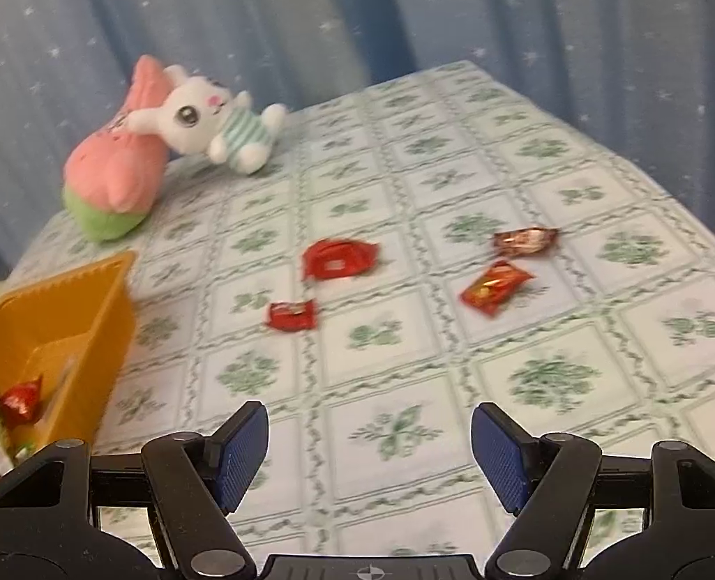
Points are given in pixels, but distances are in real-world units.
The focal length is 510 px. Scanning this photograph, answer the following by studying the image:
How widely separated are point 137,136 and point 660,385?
0.622 m

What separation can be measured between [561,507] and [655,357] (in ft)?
0.835

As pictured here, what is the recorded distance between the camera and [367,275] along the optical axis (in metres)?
0.425

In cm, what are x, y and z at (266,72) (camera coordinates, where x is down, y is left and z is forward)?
(-38.9, 16.5, 86.7)

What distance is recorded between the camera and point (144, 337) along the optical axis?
0.460 meters

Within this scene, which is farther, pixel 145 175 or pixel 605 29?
pixel 605 29

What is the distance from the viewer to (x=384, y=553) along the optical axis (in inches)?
9.63

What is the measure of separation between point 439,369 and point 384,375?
37mm

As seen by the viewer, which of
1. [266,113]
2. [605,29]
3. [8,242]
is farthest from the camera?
[8,242]

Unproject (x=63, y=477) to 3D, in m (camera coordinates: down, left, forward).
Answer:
(0.031, 0.048, 0.072)

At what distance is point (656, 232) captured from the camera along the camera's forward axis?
0.351 m

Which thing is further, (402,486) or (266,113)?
(266,113)

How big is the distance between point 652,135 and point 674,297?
0.668 metres

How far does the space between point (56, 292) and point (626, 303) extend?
20.30 inches

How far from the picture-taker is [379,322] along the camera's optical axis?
378 millimetres

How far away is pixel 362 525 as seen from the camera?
0.859 feet

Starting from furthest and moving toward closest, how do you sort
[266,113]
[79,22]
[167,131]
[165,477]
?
[79,22], [266,113], [167,131], [165,477]

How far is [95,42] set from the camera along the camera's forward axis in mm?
854

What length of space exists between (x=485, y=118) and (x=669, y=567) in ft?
1.893

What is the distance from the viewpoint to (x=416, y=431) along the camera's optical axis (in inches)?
11.73

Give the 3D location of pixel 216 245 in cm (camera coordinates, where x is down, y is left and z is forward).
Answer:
(-4.7, 14.9, 53.8)

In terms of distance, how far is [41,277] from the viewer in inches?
25.44

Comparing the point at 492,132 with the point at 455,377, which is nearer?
the point at 455,377
